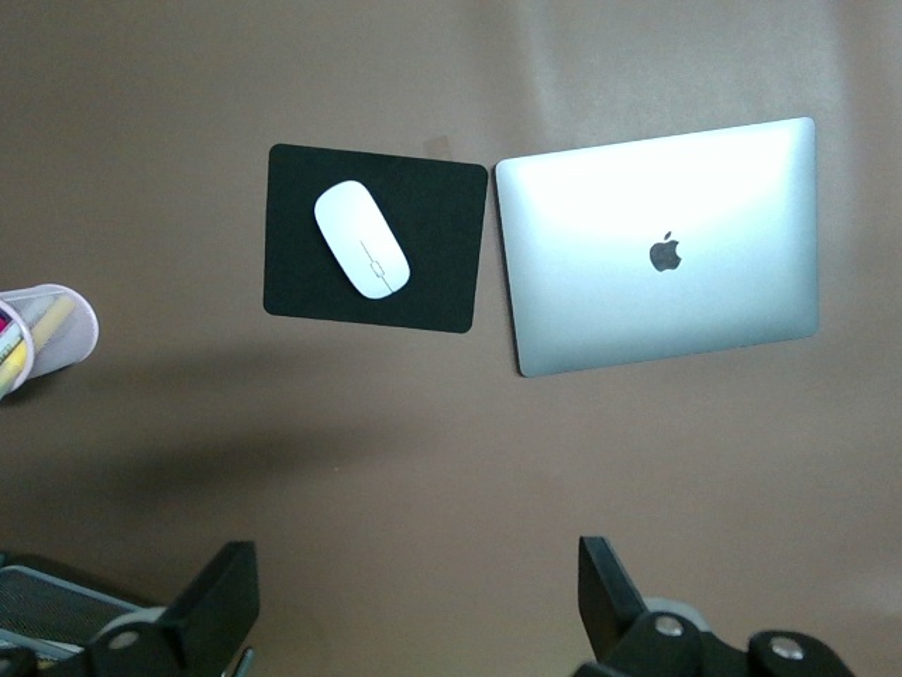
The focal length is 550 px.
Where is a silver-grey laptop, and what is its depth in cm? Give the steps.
Position in the image: (671, 246)
Edges: (508, 269), (815, 226)
Size in pixels = √((815 − 508)² + (269 − 226)²) = 310 px
Physical size ≈ 30.1 cm
Distance = focal length × physical size ÷ size in pixels = 550 × 30.1 ÷ 310 = 53.4 cm
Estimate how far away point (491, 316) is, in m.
0.541
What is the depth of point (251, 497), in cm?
57.3
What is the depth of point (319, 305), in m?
0.535
